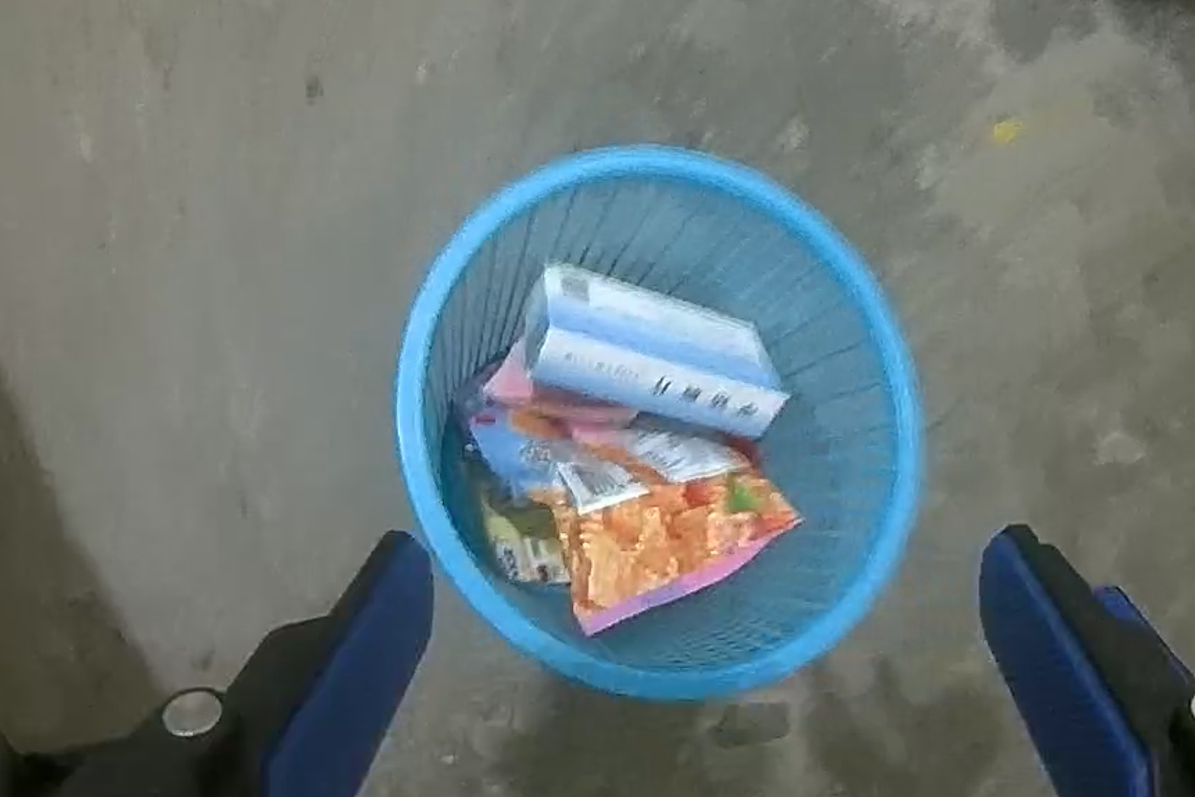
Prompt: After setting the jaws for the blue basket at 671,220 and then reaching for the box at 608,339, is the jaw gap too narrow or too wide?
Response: Too wide

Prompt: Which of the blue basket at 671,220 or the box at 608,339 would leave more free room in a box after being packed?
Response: The box

